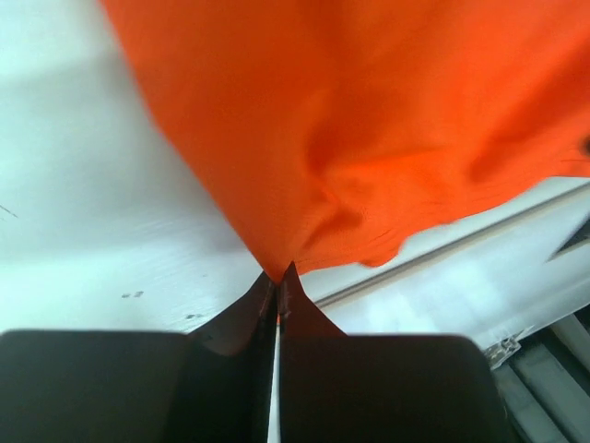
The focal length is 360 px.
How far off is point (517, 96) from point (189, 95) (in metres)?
0.14

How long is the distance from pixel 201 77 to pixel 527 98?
14.5cm

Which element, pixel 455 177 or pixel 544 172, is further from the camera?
pixel 544 172

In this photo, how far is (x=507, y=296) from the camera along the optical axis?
42.8 centimetres

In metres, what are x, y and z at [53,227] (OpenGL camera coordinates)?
(-0.081, -0.001, -0.120)

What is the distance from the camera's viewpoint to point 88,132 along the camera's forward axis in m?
0.10

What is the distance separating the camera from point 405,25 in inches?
4.37

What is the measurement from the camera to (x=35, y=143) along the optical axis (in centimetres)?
9.8

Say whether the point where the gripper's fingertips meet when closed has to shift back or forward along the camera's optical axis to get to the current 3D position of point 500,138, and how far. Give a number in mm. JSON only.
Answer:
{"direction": "forward", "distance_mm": 23}

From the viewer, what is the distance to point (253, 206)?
134 millimetres

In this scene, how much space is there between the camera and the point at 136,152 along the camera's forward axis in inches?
4.42

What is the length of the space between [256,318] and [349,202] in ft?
0.28

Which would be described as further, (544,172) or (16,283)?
(544,172)

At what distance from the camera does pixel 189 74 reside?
0.10 metres

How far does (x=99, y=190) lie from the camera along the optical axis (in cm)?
11.7

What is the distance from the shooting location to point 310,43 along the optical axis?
0.11 m

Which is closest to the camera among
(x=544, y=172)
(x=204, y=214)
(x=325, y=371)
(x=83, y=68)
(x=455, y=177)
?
(x=325, y=371)

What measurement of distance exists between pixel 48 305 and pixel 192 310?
0.07 m

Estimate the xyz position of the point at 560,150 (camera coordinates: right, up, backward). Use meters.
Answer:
(0.135, 0.038, -0.182)

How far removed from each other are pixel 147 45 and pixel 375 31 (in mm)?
66

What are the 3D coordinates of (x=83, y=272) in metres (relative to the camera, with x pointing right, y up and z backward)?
(-0.083, -0.019, -0.140)

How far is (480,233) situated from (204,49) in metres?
0.24

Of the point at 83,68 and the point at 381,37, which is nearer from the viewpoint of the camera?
the point at 83,68

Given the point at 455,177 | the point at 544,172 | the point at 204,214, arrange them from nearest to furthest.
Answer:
the point at 204,214, the point at 455,177, the point at 544,172

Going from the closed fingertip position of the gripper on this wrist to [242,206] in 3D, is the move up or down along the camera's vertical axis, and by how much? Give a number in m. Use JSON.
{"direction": "up", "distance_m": 0.024}

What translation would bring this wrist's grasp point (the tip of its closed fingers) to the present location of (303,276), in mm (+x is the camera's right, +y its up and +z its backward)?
(11, -13, -60)

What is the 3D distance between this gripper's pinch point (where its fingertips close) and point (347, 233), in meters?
0.04
